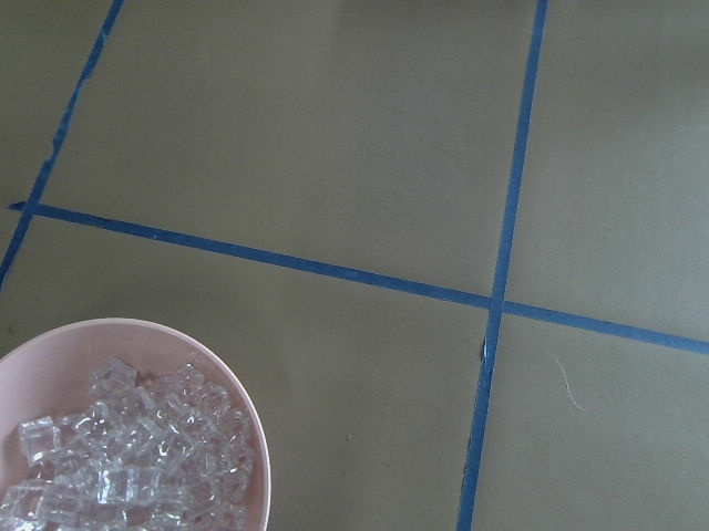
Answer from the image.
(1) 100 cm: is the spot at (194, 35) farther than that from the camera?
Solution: No.
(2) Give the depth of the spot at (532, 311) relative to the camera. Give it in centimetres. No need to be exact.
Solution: 41 cm.
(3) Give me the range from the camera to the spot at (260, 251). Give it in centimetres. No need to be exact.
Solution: 43 cm.
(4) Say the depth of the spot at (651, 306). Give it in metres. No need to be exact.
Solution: 0.41 m.
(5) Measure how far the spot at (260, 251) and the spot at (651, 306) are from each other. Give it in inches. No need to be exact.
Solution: 13 in.
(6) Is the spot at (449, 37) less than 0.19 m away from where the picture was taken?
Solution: No.
